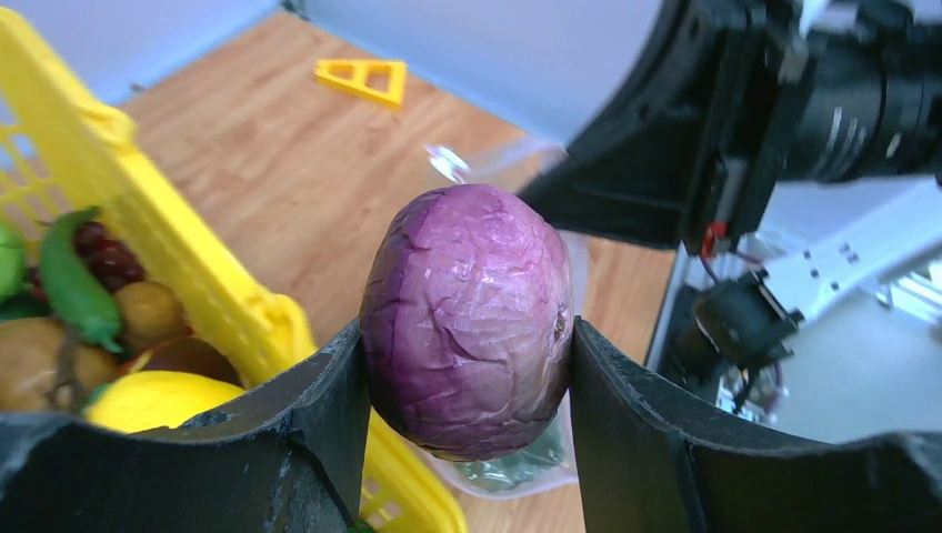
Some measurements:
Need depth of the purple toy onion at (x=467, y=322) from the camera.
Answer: 107 mm, roughly.
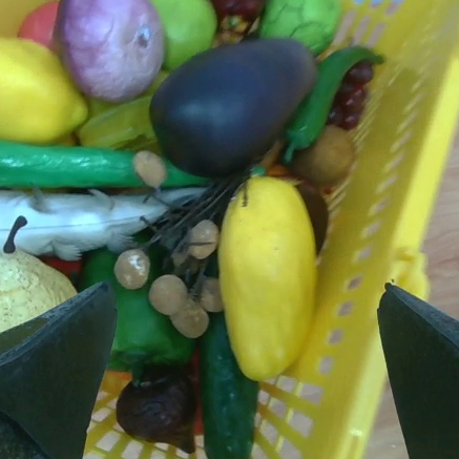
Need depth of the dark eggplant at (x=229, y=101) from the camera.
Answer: 270 mm, roughly.
